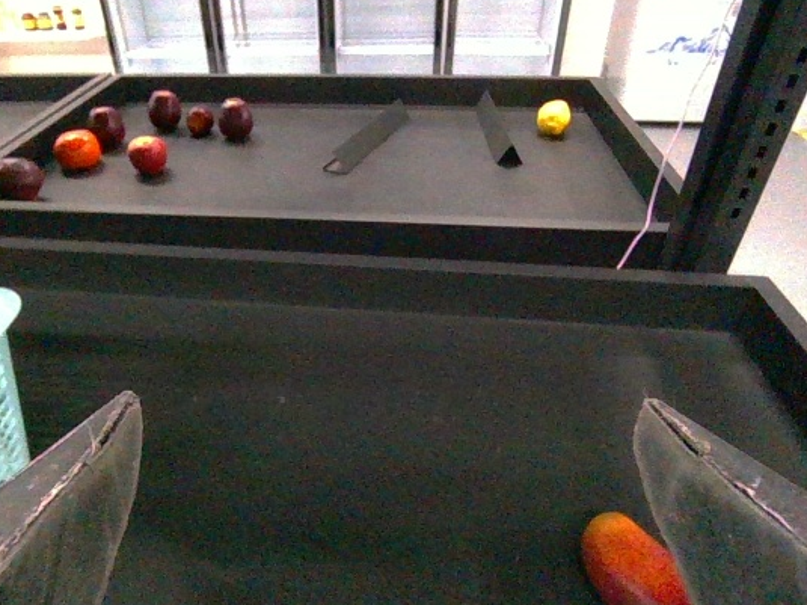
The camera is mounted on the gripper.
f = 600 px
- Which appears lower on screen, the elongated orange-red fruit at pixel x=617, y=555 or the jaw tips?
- the elongated orange-red fruit at pixel x=617, y=555
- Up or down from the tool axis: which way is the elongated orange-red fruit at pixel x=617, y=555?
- down
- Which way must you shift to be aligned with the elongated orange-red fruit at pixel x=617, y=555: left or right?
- right
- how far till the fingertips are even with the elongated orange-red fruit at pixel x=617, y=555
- approximately 208 millimetres
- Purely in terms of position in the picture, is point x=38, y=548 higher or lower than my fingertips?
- lower
